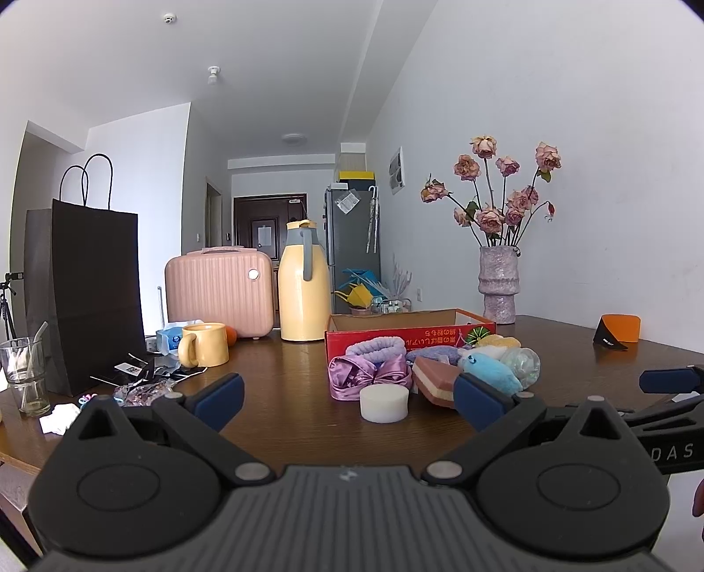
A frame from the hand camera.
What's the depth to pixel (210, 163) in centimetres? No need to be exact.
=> 367
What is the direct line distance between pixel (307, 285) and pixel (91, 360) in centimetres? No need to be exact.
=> 54
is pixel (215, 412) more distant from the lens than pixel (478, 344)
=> nope
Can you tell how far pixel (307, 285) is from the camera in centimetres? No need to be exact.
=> 82
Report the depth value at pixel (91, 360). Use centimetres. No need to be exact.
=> 44
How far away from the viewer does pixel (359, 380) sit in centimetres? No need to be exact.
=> 45
